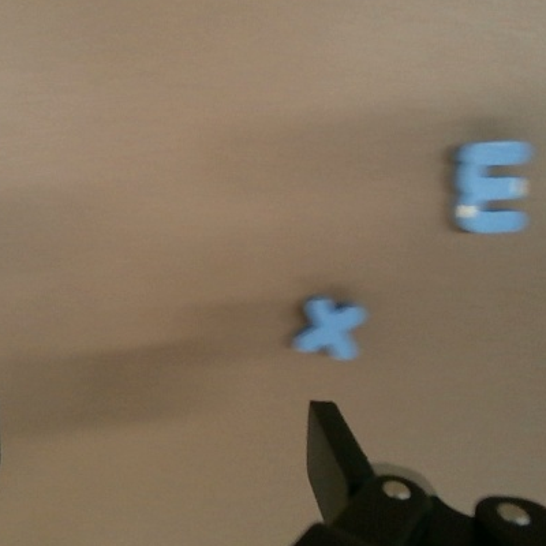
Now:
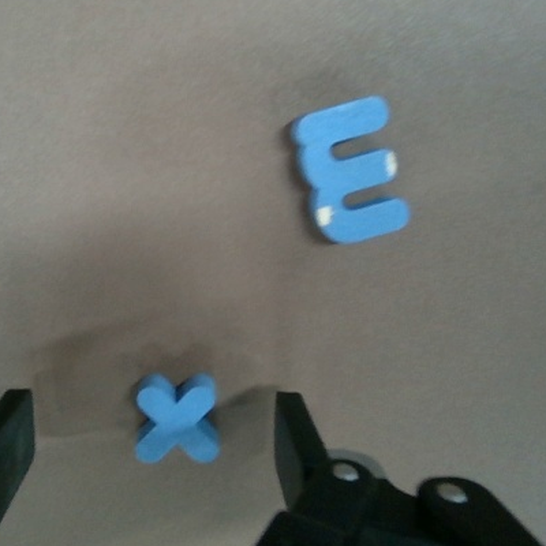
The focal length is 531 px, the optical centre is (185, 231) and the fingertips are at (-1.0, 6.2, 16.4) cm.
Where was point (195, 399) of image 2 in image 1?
[353, 314]
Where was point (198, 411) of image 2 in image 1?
[352, 323]
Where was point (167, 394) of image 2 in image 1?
[329, 308]
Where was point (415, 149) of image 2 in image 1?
out of view
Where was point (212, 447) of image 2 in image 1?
[357, 349]
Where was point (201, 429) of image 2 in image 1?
[352, 335]
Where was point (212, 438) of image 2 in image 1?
[359, 343]
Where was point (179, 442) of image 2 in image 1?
[332, 342]
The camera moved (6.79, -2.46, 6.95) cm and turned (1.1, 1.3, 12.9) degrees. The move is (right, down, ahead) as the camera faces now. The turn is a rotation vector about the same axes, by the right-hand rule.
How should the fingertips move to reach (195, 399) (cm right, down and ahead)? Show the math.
In image 1: (353, 314)
Lens distortion: small
Corrected for the turn = (353, 314) rotated by (-1.1, -1.3, -12.9) degrees = (356, 286)
Disparity in x = 356 - 195 = 161 px
Pixels from centre = 356 - 185 = 171 px
Depth = (focal length * move right - pixels from centre * move ahead) / disparity = (531 * 6.79 - 171 * 6.95) / 161 = (3605.49 - 1188.45) / 161 = 2417.04 / 161 = 15.0 cm
Right of the camera = (x - centre x) * depth / focal length = (195 - 185) * 15.0 / 531 = 0.3 cm
Down from the camera = (y - centre y) * depth / focal length = (399 - 231) * 15.0 / 531 = 4.7 cm
From the fingertips = (right, down, depth) - fingertips = (0.3, 4.7, 15.0) - (-1.0, 6.2, 16.4) = (1.3, -1.5, -1.4) cm
Between the fingers? maybe
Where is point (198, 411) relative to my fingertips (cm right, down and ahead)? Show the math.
In image 1: (352, 323)
Lens distortion: small
Corrected for the turn = (352, 323) rotated by (-1.1, -1.3, -12.9) degrees = (357, 295)
Disparity in x = 357 - 198 = 159 px
Pixels from centre = 357 - 185 = 172 px
Depth = (focal length * move right - pixels from centre * move ahead) / disparity = (531 * 6.79 - 172 * 6.95) / 159 = (3605.49 - 1195.4) / 159 = 2410.09 / 159 = 15.2 cm
Right of the camera = (x - centre x) * depth / focal length = (198 - 185) * 15.2 / 531 = 0.4 cm
Down from the camera = (y - centre y) * depth / focal length = (411 - 231) * 15.2 / 531 = 5.2 cm
From the fingertips = (right, down, depth) - fingertips = (0.4, 5.2, 15.2) - (-1.0, 6.2, 16.4) = (1.4, -1.0, -1.2) cm
Between the fingers? maybe
